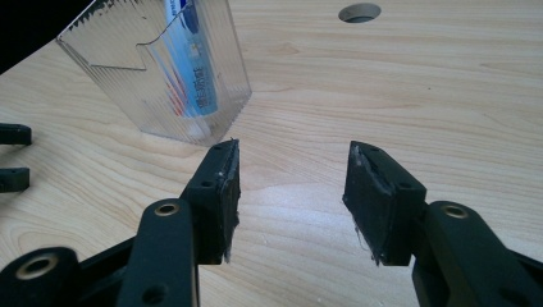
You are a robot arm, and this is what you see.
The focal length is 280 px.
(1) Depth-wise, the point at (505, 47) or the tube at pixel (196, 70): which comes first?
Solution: the tube at pixel (196, 70)
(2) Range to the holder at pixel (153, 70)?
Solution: around 7.3 in
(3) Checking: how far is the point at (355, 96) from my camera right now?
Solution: around 9.8 in
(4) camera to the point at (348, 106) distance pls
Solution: around 9.6 in
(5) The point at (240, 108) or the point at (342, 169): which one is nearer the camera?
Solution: the point at (342, 169)
